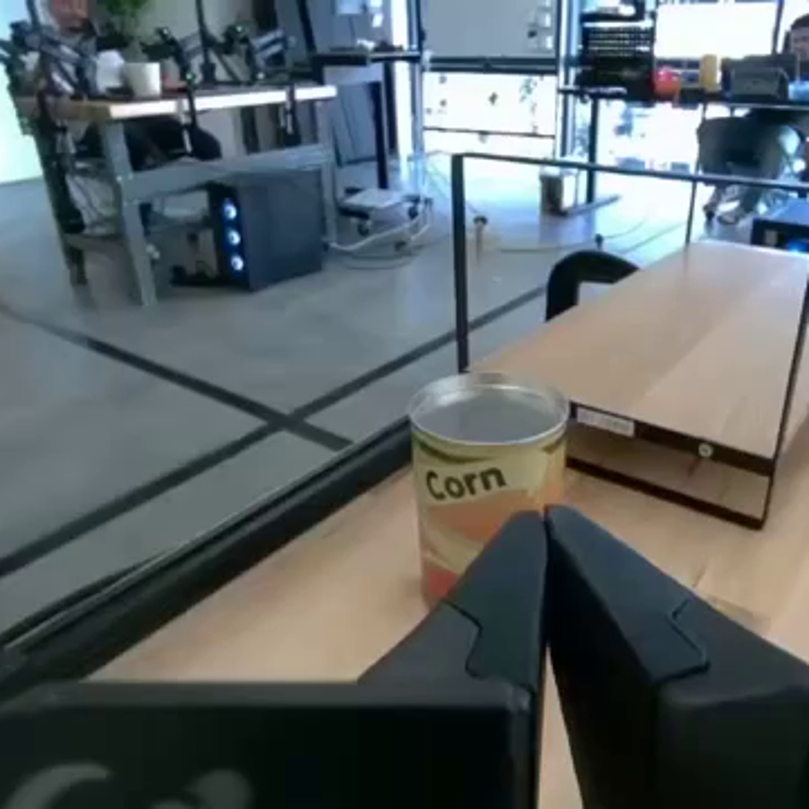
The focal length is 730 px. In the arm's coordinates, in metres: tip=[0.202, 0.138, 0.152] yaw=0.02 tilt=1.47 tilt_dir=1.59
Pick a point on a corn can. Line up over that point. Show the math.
Corn can: pixel (493, 486)
Where the gripper would land: below the image
Offset right in the image ≈ -0.003 m
Offset up in the image ≈ 0.157 m
Image right, in the arm's axes = (cos(yaw), sin(yaw)) = (cos(0.02), sin(0.02)) = (1.000, 0.020)
Image up, in the arm's axes = (-sin(yaw), cos(yaw)) = (-0.020, 1.000)
Move = offset right · image right + offset up · image up = -0.003 · (1.000, 0.020) + 0.157 · (-0.020, 1.000) = (-0.006, 0.157) m
New position = tip + move = (0.202, 0.138) + (-0.006, 0.157) = (0.196, 0.295) m
Length of the move = √((-0.006)² + 0.157²) = 0.157 m
Lined up already (within 0.02 m)? 0.157 ≥ 0.02, so no
